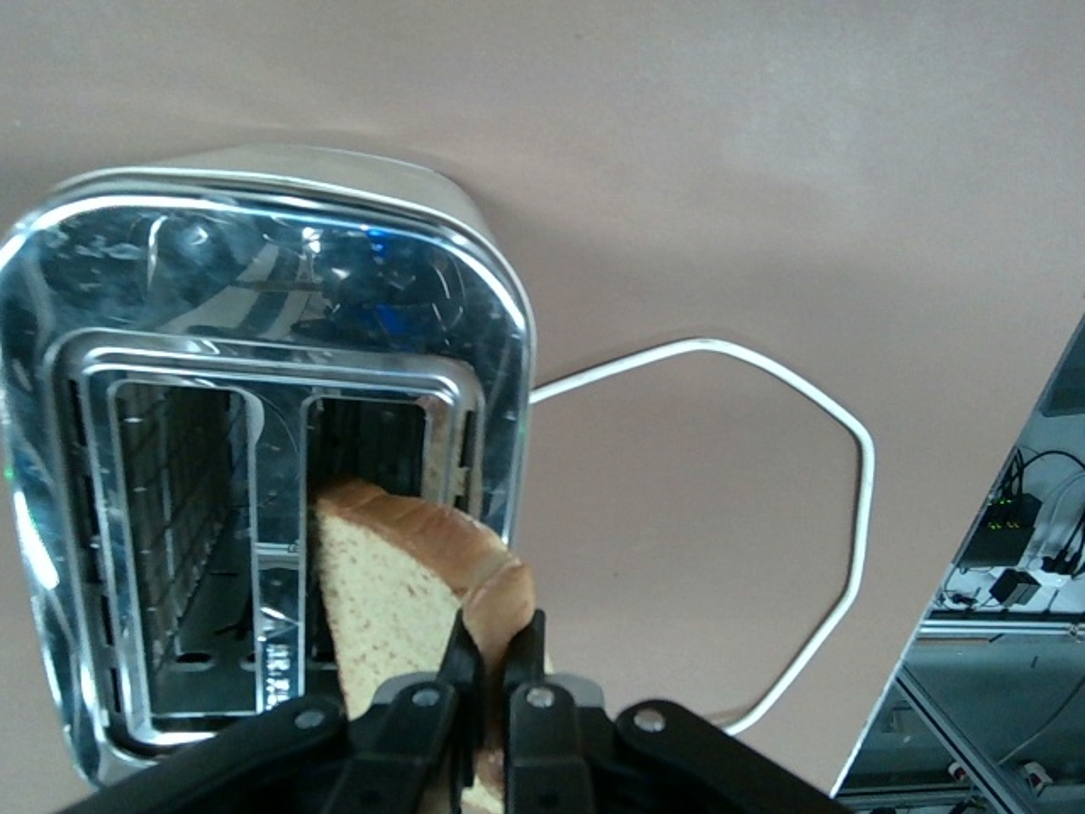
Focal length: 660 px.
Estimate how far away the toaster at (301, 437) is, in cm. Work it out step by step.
Physical size ~ 15.4 cm
Endpoints: (13, 494), (527, 394)
Size in the image = sqrt((527 - 13)**2 + (494 - 394)**2) = 524 px
Distance = focal length * physical size / size in the image = 660 * 15.4 / 524 = 19.4 cm
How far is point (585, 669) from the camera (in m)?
0.50
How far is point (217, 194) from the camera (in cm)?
16.8
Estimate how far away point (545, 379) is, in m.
0.40
